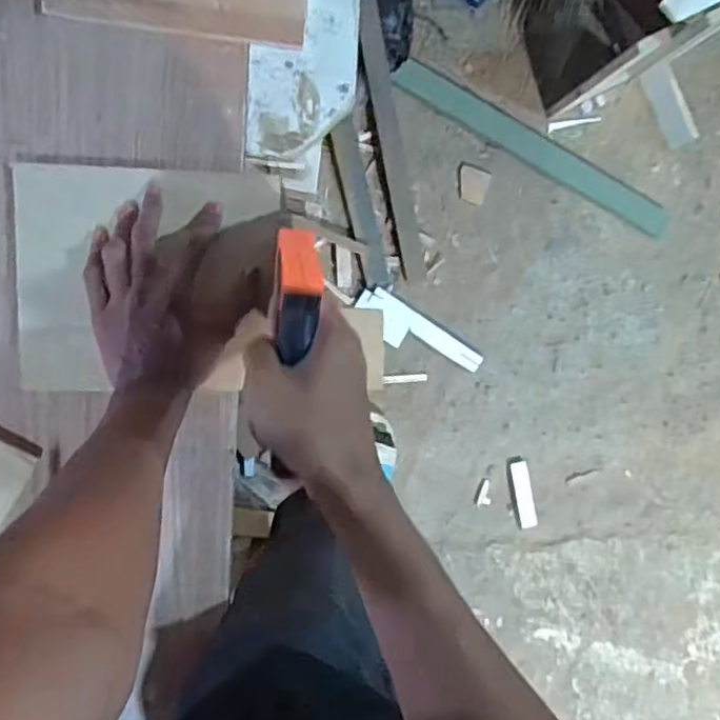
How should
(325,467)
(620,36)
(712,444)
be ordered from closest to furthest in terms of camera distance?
(325,467) → (620,36) → (712,444)

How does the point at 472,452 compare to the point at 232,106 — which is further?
the point at 472,452

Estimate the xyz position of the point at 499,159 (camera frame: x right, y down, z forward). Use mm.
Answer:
(281, -402, 1288)

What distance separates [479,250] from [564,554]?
67.4 cm

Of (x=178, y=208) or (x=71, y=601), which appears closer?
(x=71, y=601)

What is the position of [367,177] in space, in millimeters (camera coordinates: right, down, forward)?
(17, -355, 1269)

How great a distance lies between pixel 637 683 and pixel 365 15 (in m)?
1.498

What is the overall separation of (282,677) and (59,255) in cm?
36.3

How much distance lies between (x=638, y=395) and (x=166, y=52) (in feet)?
3.822

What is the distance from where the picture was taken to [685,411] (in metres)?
1.369

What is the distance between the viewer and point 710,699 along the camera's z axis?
140.4 cm

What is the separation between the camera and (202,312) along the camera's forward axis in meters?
0.513

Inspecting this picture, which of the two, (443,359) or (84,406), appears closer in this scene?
(84,406)

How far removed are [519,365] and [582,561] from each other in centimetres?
45.1

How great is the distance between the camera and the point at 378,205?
4.193 ft

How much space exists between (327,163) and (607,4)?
603mm

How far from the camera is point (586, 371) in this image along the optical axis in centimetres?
135.2

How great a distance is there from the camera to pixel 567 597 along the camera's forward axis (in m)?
1.377

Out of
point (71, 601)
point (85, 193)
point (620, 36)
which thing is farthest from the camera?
point (620, 36)

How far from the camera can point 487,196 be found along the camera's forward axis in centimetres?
130.1

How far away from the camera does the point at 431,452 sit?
52.83 inches

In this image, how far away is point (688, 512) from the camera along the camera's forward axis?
1398 millimetres

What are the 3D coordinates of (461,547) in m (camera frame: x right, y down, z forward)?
(0.216, 0.397, 1.358)
